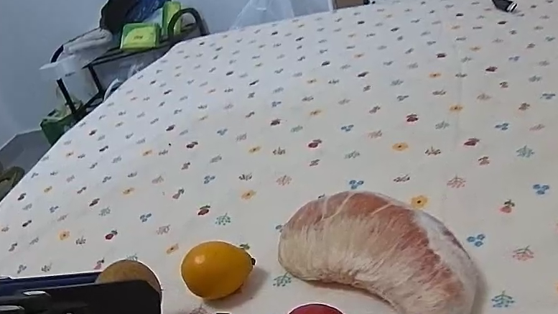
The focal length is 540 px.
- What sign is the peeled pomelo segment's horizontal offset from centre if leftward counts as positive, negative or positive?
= negative
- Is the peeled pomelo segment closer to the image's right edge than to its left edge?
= yes
